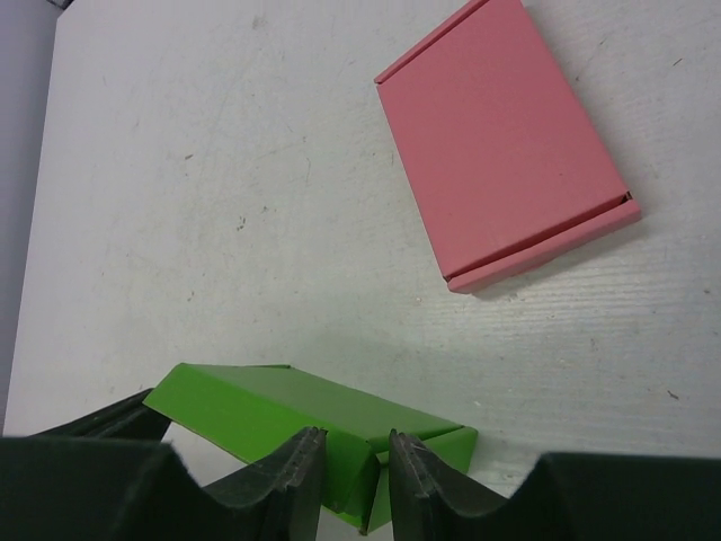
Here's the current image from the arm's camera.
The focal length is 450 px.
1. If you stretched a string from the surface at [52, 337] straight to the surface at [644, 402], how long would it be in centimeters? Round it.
57 cm
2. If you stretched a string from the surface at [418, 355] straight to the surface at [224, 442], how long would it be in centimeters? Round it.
10 cm
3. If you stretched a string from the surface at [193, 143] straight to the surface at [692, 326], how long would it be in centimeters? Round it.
37 cm
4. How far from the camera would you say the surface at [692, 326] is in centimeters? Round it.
16 cm
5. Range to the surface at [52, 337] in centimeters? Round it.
51 cm
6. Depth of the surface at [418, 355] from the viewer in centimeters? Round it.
22 cm
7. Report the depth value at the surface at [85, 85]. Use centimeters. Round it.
57 cm
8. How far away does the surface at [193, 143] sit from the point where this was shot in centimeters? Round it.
38 cm
